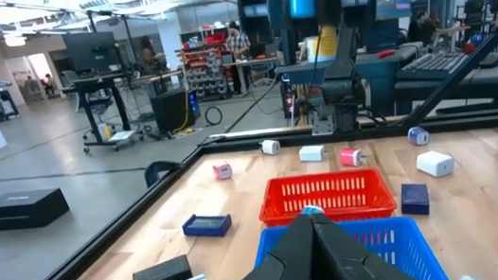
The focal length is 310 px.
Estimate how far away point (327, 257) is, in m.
0.078
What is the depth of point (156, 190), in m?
0.581
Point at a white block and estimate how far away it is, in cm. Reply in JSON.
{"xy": [434, 163], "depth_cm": 49.8}
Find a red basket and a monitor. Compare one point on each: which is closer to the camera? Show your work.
Red basket: at (349, 192), depth ≈ 44.1 cm
Monitor: at (93, 52), depth ≈ 331.2 cm
Comparison: 44.1 < 331.2
Answer: red basket
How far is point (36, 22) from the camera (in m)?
4.335
